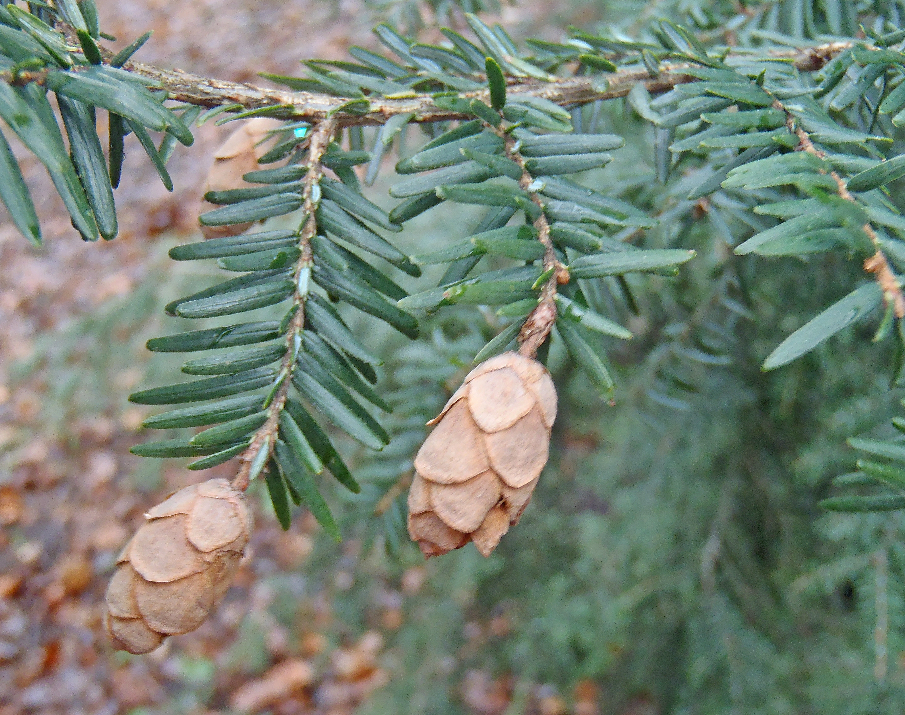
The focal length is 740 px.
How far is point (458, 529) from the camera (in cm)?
5.9
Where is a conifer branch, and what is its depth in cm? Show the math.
Location: (424, 105)
Edges: (38, 80), (849, 42)
Size in pixels = √((849 - 38)² + (80 - 42)²) = 812 px
Actual size ≈ 8.6 cm
Depth = focal length · actual size / size in pixels = 740 · 8.6 / 812 = 7.8 cm
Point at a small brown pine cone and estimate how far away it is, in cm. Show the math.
Location: (482, 456)
Edges: (428, 557), (531, 360)
Size in pixels = √((531 - 428)² + (557 - 360)²) = 222 px
Actual size ≈ 1.8 cm
Depth = focal length · actual size / size in pixels = 740 · 1.8 / 222 = 6.0 cm
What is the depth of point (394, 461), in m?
0.114
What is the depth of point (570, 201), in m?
0.071
